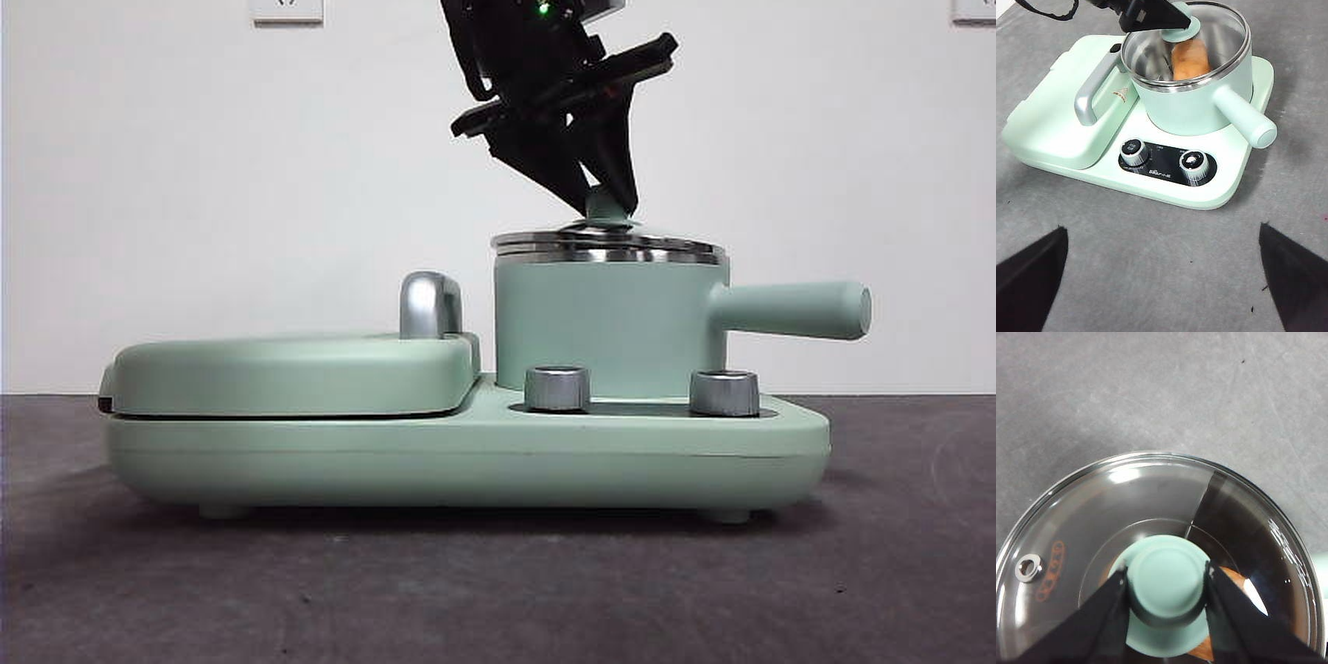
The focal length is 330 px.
Q: how far are the fingertips from the orange-brown potato at (1188,59)?
32.0 cm
